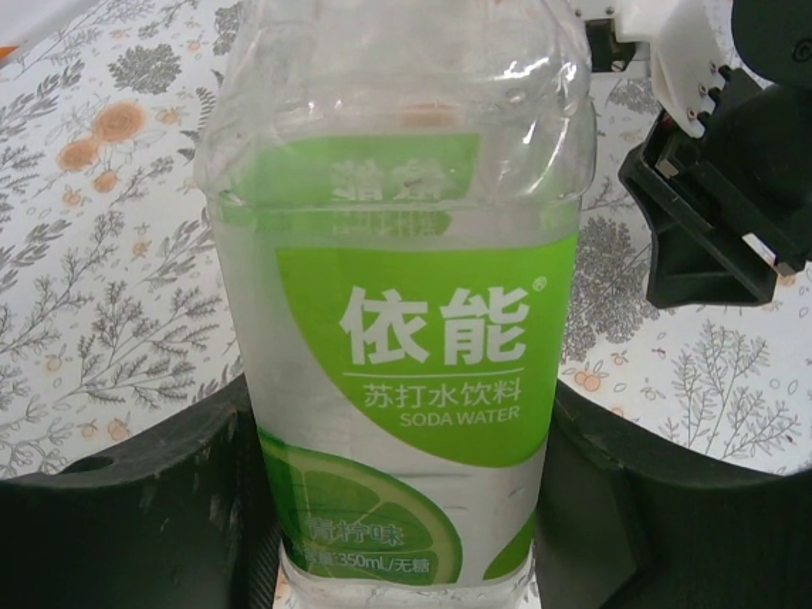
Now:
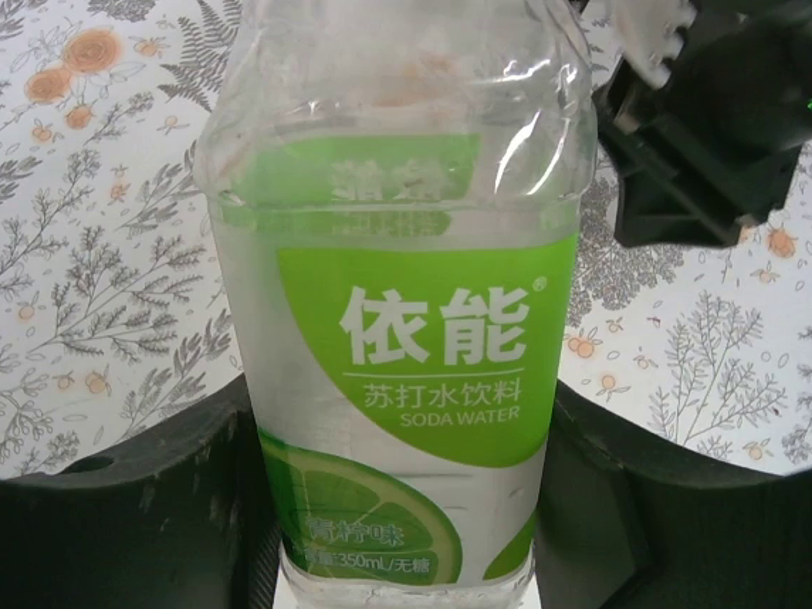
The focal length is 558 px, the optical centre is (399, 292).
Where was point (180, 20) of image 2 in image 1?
[198, 90]
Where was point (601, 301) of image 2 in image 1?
[605, 335]
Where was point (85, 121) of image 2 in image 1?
[111, 185]
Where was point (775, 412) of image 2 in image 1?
[789, 440]
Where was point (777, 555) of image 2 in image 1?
on the gripper
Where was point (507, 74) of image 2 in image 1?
moved
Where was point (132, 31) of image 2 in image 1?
[155, 103]
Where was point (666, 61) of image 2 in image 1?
moved
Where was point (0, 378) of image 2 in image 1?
[28, 428]
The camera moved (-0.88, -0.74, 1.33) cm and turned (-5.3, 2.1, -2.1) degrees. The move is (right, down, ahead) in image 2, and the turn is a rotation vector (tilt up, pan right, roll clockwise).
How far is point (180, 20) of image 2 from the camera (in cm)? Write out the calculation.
In image 1: (198, 90)
Lens distortion: small
Corrected for the turn = (198, 90) rotated by (5.3, -2.1, 2.1) degrees = (175, 18)
Shift in x = 175 − 180 = -5 px, too small to triangulate
Depth by eye ≈ 42.5 cm
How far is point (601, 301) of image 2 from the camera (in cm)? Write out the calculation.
In image 1: (605, 335)
Lens distortion: small
Corrected for the turn = (605, 335) rotated by (5.3, -2.1, 2.1) degrees = (581, 290)
Shift in x = 581 − 601 = -20 px
Pixels from centre = 581 − 399 = 182 px
Depth = (focal length × move right − pixels from centre × move ahead) ÷ shift = (558 × (-0.88) − 182 × 1.33) ÷ (-20) = (-491.04 − 242.06) ÷ (-20) = -733.1 ÷ (-20) = 36.7 cm
